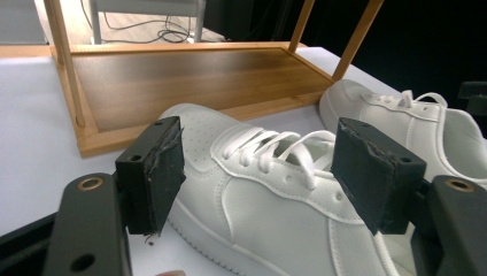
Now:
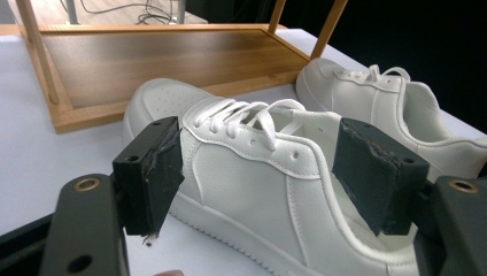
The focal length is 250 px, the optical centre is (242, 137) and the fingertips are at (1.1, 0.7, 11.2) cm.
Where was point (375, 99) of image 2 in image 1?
[410, 127]
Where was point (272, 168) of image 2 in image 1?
[312, 209]
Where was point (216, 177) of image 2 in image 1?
[247, 214]
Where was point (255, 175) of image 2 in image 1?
[292, 215]
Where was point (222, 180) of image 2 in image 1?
[254, 218]
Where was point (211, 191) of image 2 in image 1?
[242, 229]
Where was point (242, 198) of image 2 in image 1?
[277, 238]
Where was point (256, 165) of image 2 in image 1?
[293, 204]
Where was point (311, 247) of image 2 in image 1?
out of view
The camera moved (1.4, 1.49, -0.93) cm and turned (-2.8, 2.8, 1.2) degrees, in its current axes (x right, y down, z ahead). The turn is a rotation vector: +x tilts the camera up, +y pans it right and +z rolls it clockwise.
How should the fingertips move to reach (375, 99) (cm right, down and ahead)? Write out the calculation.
In image 1: (410, 127)
Lens distortion: small
Corrected for the turn = (410, 127) rotated by (2.8, -2.8, -1.2) degrees = (393, 112)
Disparity in x = 393 - 375 = 18 px
Pixels from centre = 393 - 242 = 151 px
Depth = (focal length × move right - pixels from centre × move ahead) / disparity = (250 × 1.4 - 151 × (-0.93)) / 18 = (350 - (-140.43)) / 18 = 490.43 / 18 = 27.2 cm
Right of the camera = (x - centre x) × depth / focal length = (375 - 242) × 27.2 / 250 = 14.5 cm
Down from the camera = (y - centre y) × depth / focal length = (99 - 137) × 27.2 / 250 = -4.1 cm
Offset = (right, down, depth) - fingertips = (14.5, -4.1, 27.2) - (1.1, 0.7, 11.2) = (13.4, -4.8, 16.0) cm
Between the fingers? no
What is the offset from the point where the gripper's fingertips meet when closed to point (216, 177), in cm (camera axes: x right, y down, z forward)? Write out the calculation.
In image 1: (247, 214)
Lens distortion: small
Corrected for the turn = (247, 214) rotated by (2.8, -2.8, -1.2) degrees = (236, 201)
Disparity in y = 201 - 177 = 24 px
Pixels from centre = 201 - 137 = 64 px
Depth = (focal length × move down - pixels from centre × move ahead) / disparity = (250 × 1.49 - 64 × (-0.93)) / 24 = (372.5 - (-59.52)) / 24 = 432.02 / 24 = 18.0 cm
Right of the camera = (x - centre x) × depth / focal length = (216 - 242) × 18.0 / 250 = -1.9 cm
Down from the camera = (y - centre y) × depth / focal length = (177 - 137) × 18.0 / 250 = 2.9 cm
Offset = (right, down, depth) - fingertips = (-1.9, 2.9, 18.0) - (1.1, 0.7, 11.2) = (-3.0, 2.2, 6.8) cm
Between the fingers? no
